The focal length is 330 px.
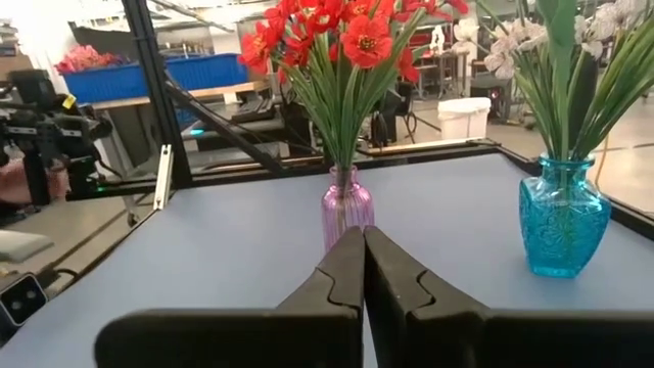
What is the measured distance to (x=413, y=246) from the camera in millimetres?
440

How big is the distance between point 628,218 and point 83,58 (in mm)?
2821

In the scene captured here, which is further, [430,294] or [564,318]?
[430,294]

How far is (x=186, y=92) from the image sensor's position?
714 millimetres

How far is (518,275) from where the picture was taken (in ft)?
1.19

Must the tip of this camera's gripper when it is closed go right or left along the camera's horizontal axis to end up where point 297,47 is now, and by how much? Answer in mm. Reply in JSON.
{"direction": "left", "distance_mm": 39}

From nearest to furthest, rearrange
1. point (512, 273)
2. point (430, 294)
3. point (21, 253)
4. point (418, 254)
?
point (430, 294) < point (512, 273) < point (418, 254) < point (21, 253)

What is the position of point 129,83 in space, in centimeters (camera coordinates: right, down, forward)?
(-136.5, -68.9, 220.6)

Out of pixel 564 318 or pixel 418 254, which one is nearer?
pixel 564 318

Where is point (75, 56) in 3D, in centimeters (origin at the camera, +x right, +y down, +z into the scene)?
(-168.5, -84.4, 214.0)

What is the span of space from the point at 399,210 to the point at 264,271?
241 millimetres

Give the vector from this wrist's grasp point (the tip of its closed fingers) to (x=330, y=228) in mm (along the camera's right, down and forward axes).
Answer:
(-11, 28, 249)

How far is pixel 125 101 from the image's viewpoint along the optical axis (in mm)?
2240

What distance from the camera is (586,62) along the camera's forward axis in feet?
0.92

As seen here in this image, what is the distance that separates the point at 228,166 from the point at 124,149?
237.8 centimetres

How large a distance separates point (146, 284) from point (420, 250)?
13.96 inches

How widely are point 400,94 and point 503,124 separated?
151.87 inches

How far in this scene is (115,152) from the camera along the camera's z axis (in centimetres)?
254.3

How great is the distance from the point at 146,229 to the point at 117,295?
18.9 cm

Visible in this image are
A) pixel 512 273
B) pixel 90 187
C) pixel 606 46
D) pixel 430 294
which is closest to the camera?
pixel 430 294

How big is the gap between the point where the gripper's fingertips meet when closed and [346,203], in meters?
0.23

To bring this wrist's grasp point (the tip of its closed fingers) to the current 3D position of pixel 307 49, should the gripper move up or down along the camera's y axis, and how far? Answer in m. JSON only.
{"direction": "up", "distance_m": 0.134}

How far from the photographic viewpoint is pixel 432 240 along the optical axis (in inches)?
17.65

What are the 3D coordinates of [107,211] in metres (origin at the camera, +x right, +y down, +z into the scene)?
(-0.464, 0.054, 0.678)

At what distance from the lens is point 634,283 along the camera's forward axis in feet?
1.09

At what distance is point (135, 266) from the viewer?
0.46m

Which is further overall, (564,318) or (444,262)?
(444,262)
